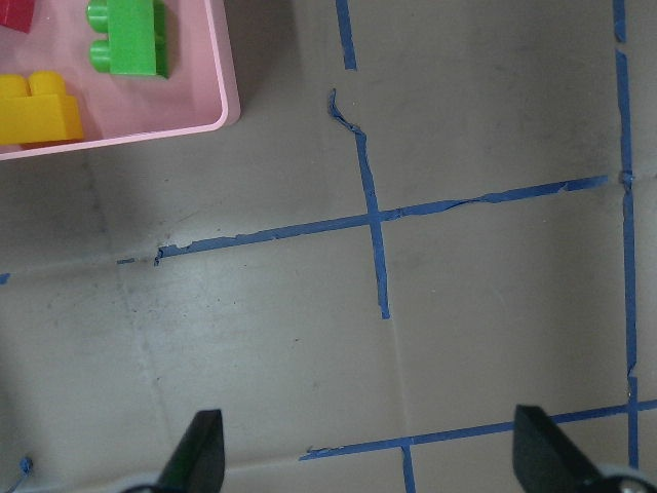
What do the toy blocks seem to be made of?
Plastic
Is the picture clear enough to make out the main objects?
Yes, it is fairly sharp and evenly lit, with only soft shadows.
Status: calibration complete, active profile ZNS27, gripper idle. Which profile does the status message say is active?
ZNS27
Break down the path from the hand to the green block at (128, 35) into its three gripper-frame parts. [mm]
Left 177 millimetres / up 203 millimetres / forward 251 millimetres
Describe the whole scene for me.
A flat, grayish-brown surface is marked with worn strips of blue tape that form crossing lines. In the upper left corner is part of a pink tray holding red, green and yellow toy blocks. Two dark gripper fingers reach in from the bottom edge.
